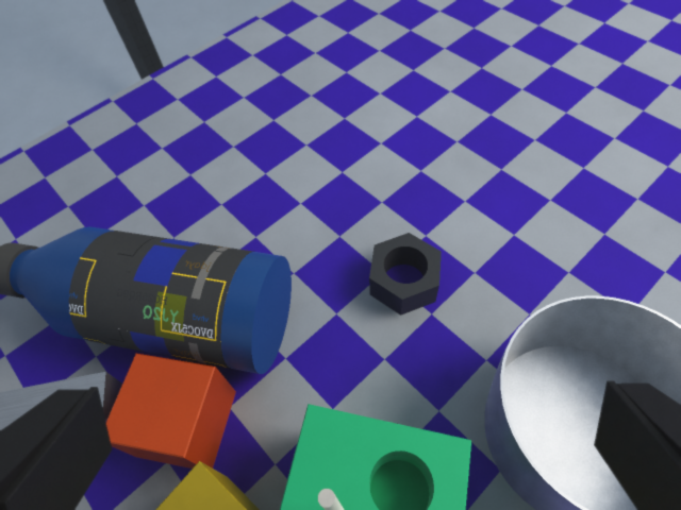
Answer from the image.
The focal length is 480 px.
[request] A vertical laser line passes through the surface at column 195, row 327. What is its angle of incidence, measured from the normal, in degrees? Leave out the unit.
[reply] 47
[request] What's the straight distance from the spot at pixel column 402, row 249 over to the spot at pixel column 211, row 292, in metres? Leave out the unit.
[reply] 0.11
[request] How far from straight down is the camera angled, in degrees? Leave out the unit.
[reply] 33
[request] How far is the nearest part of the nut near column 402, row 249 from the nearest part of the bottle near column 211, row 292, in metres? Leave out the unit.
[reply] 0.04
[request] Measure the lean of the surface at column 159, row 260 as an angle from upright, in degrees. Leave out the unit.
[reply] 81
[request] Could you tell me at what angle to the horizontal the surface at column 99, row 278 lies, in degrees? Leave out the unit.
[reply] 18
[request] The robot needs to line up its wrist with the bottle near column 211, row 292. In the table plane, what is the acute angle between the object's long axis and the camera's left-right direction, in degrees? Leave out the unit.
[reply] 12
